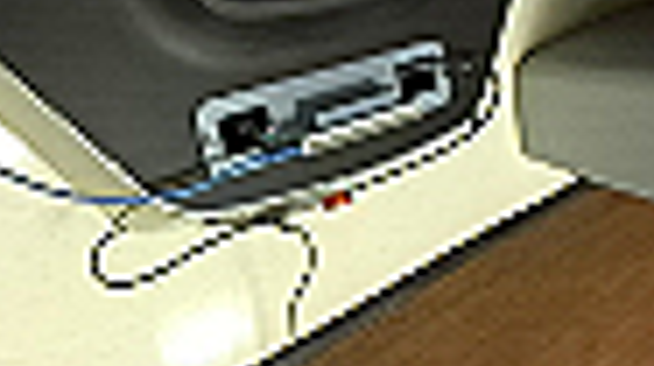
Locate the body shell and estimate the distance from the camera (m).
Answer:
(80,10), 0.376 m

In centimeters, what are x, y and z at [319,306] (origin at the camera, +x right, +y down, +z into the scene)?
(-1.1, 19.0, 98.2)

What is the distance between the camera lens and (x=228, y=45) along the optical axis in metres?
0.43

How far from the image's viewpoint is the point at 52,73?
14.75 inches

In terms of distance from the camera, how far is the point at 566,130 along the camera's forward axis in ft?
3.50

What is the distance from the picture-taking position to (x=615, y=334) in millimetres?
1508

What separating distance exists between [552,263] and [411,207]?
44.7 centimetres

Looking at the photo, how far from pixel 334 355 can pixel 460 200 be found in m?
0.34

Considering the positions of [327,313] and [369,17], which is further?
[327,313]

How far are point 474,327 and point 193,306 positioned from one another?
0.59 meters

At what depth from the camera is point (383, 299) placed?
1052 mm

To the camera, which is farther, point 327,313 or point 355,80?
point 327,313

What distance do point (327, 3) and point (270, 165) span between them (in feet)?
0.39

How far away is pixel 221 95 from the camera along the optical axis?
431 mm

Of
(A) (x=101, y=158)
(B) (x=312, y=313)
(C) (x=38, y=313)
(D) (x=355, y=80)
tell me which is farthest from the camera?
(B) (x=312, y=313)

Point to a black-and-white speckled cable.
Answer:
[200,249]

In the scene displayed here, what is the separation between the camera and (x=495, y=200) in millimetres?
1161

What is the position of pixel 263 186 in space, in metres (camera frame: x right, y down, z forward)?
(-0.045, 0.002, 0.456)

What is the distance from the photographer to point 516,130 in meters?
1.15

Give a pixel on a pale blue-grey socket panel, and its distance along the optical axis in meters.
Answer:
(327,116), 0.449 meters
